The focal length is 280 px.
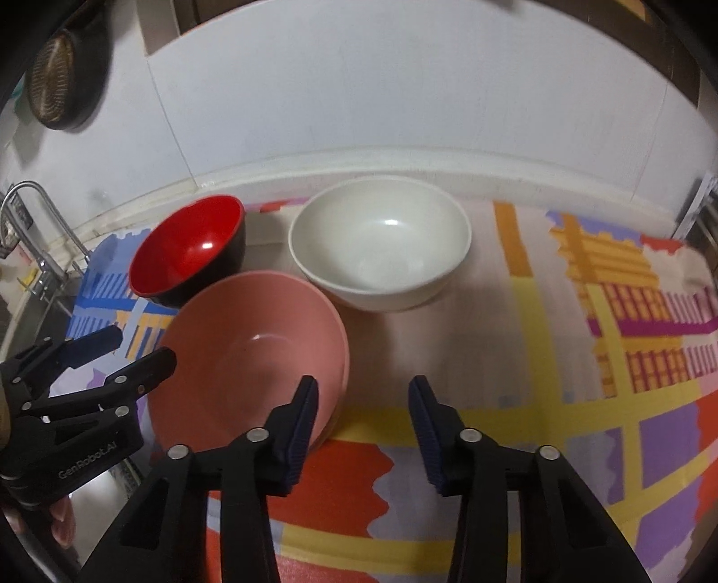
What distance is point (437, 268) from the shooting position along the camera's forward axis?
214 mm

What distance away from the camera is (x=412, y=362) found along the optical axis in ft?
0.597

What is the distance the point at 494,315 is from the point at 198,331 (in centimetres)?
21.5

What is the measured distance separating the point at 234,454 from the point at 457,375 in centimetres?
14.7

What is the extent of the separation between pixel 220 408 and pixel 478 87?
337 millimetres

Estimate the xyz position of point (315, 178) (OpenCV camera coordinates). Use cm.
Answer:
(-5.0, -13.8, 26.7)

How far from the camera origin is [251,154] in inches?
10.08

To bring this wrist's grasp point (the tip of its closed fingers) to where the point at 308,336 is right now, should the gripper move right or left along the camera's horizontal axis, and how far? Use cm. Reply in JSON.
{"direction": "left", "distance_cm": 3.4}

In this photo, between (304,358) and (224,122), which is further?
(224,122)

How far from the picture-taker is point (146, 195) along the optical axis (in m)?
0.291

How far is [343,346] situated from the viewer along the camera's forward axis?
13.5 centimetres

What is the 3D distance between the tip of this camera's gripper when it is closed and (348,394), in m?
0.049

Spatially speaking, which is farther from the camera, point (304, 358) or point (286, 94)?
point (286, 94)

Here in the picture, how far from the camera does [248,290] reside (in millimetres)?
171

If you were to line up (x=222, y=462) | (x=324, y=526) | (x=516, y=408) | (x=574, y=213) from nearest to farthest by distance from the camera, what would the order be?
(x=222, y=462) < (x=324, y=526) < (x=516, y=408) < (x=574, y=213)

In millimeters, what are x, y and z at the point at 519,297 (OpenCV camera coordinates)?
(128, -9, 202)

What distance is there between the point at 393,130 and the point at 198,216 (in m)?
0.209

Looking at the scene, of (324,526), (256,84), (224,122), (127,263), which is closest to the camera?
(324,526)

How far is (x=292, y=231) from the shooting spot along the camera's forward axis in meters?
0.189

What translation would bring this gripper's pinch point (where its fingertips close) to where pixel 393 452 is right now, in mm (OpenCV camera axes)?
(17, 50, 21)

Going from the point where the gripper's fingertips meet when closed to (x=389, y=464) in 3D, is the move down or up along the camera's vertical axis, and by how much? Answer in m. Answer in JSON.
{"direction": "down", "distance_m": 0.056}

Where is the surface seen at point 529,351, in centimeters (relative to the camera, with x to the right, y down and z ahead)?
(12.2, 3.1, 17.5)

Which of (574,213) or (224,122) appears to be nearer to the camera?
(224,122)

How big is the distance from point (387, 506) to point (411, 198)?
227 mm

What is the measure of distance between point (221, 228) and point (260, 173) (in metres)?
0.092

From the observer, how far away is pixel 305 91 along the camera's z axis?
0.648 feet

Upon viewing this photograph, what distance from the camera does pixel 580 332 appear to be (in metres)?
0.177
